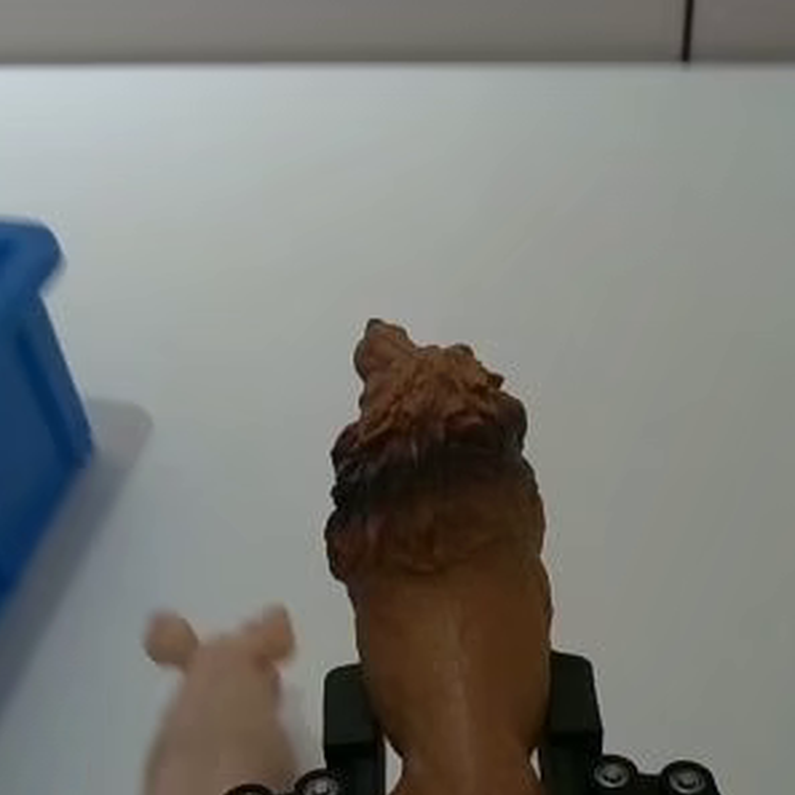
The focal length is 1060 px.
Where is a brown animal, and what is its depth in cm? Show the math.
Position in the image: (437, 525)
Edges: (356, 623), (550, 604)
Size in the image = sqrt((550 - 356)^2 + (623 - 604)^2) = 195 px
Physical size ≈ 2.9 cm
Distance from the camera = focal length * physical size / size in the image = 1060 * 2.9 / 195 = 15.8 cm
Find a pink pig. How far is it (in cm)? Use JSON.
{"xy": [223, 740], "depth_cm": 18.9}
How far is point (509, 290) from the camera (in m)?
0.373
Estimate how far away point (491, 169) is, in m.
0.429
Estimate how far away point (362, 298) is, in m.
0.375
